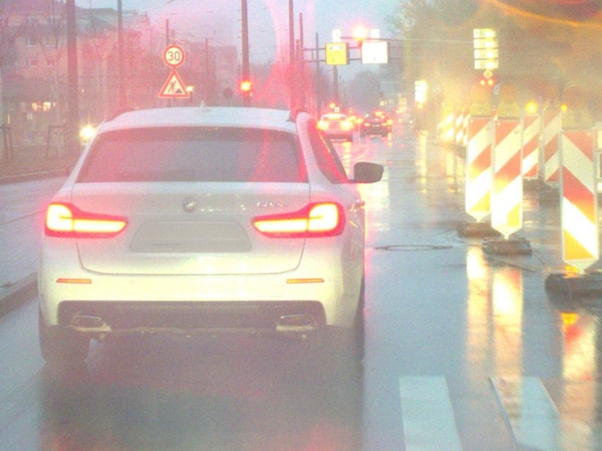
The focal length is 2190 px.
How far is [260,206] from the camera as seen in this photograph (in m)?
11.2

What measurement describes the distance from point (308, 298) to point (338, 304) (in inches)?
6.4

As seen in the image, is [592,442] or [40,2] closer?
[40,2]

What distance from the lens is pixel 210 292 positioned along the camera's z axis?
11.2 m

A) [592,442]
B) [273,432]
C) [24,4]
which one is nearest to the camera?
[273,432]

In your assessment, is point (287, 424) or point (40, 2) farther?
point (40, 2)

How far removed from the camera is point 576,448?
671 inches

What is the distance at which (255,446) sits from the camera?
36.7 ft

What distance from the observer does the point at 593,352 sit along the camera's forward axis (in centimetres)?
1687

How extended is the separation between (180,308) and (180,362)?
28 centimetres

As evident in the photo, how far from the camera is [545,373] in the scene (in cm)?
1709

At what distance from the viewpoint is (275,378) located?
1116 centimetres

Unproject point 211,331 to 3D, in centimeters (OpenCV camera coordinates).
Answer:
(-45, 53, 1118)

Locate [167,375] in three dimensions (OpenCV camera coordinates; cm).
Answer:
(-68, 75, 1114)

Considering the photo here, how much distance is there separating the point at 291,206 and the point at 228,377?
36.3 inches

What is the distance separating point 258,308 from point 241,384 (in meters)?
0.39

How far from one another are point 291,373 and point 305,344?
336 mm

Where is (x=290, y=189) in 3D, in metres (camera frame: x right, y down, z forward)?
(-0.05, -0.18, 11.20)

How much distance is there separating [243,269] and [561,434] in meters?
6.39

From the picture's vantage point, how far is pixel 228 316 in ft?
36.6

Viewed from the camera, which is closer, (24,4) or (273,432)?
(273,432)

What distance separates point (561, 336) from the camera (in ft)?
56.1

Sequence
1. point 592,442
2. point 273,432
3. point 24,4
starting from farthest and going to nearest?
point 592,442 → point 24,4 → point 273,432
